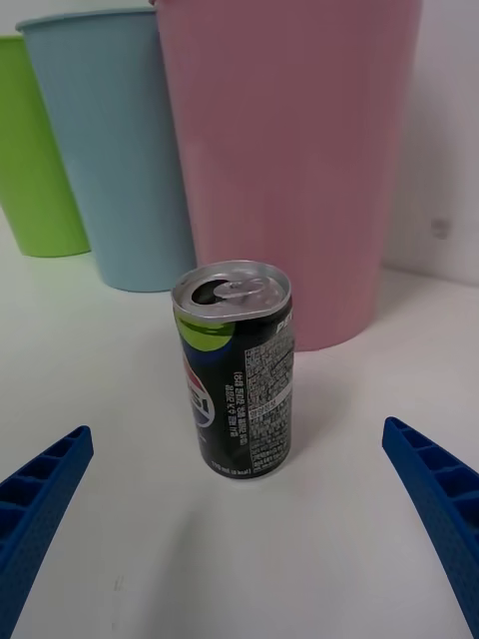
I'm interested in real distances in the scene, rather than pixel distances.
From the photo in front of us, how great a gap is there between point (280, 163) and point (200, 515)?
0.626ft

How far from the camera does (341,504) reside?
0.191 meters

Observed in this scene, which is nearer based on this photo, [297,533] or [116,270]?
[297,533]

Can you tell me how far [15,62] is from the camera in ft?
1.201

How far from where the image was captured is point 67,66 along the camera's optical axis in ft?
0.920

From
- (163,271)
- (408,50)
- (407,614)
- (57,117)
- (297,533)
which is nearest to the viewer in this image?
(407,614)

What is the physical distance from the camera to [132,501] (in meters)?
0.201

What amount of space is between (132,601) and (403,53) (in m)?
0.295

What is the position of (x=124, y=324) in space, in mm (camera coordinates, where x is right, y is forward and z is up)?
(-97, 342, -2)

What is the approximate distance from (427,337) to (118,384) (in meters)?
0.231

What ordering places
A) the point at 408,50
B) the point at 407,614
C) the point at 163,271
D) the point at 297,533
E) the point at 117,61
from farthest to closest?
the point at 163,271 > the point at 117,61 > the point at 408,50 > the point at 297,533 > the point at 407,614

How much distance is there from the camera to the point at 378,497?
0.192 metres

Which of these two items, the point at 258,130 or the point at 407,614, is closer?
the point at 407,614

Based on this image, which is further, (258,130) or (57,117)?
(57,117)

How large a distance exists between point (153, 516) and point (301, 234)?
0.585 feet

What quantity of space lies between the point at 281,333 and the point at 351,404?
0.107 meters

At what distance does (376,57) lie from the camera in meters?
0.196

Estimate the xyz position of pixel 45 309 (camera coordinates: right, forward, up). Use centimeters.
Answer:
(-18.3, 37.7, 1.3)

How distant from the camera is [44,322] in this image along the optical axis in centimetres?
35.5

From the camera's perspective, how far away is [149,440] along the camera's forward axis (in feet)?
0.765

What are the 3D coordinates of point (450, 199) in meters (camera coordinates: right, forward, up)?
(0.185, 0.334, 0.106)

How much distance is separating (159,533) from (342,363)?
0.531 feet

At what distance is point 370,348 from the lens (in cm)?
29.0
